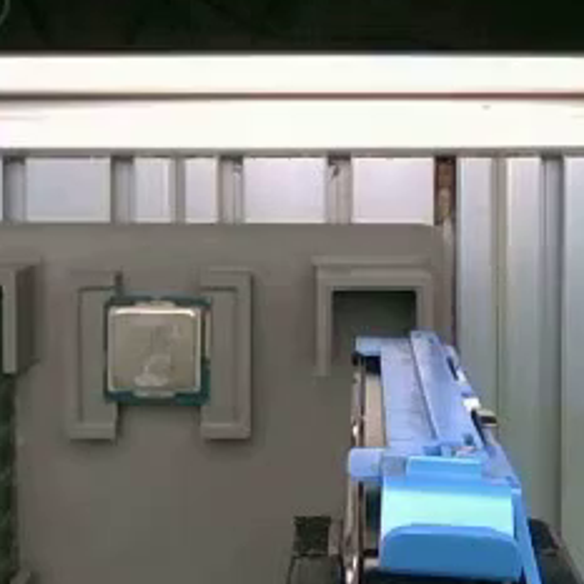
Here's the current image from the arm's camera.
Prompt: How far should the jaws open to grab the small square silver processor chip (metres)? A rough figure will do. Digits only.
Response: 0.03

